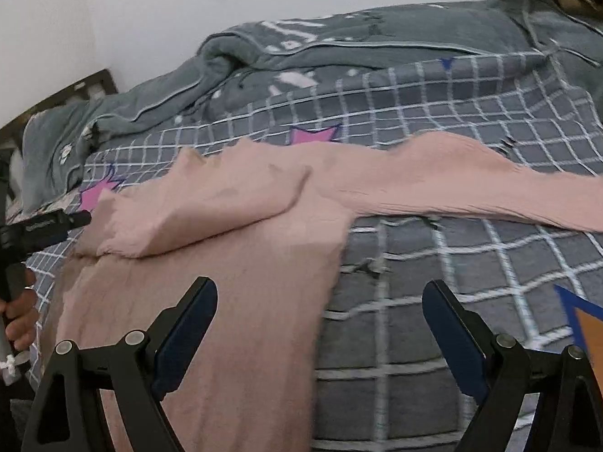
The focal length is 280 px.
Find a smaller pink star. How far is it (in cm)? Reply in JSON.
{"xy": [300, 136], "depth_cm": 40.5}
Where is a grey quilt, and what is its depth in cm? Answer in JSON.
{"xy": [391, 417], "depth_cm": 9.9}
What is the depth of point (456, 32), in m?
0.368
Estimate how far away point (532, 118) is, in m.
0.309
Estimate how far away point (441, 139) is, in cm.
23.7
